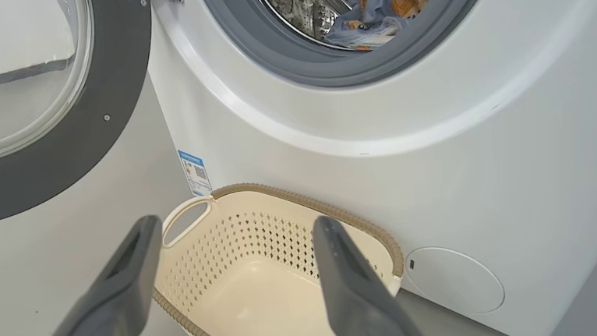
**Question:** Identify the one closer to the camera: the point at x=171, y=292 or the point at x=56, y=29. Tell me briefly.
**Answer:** The nearer one is the point at x=56, y=29.

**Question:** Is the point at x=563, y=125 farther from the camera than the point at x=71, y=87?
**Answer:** No.

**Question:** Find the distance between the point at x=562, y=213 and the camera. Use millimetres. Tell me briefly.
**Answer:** The depth is 329 mm.

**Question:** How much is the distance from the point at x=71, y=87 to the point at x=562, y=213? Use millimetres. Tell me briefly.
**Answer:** Roughly 469 mm in a straight line.

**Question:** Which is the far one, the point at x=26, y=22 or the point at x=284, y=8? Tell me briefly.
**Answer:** The point at x=284, y=8, it's more distant.

